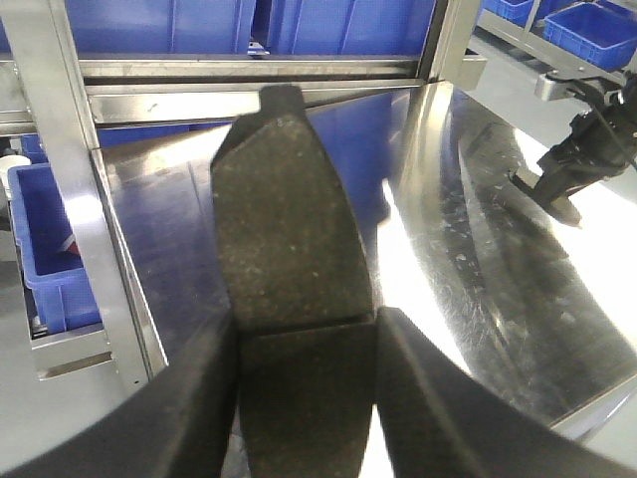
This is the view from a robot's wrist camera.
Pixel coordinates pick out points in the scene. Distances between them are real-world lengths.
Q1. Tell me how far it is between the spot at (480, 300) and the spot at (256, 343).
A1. Approximately 0.437 m.

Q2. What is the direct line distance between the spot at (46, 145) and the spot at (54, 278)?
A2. Approximately 0.315 m.

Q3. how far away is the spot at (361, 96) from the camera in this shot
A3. Approximately 0.843 m.

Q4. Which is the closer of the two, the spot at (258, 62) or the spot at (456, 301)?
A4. The spot at (456, 301).

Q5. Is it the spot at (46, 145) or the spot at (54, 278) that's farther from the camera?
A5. The spot at (54, 278).

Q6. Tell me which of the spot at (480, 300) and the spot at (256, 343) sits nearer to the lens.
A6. The spot at (256, 343).

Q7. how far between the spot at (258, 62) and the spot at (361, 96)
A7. Approximately 0.199 m.

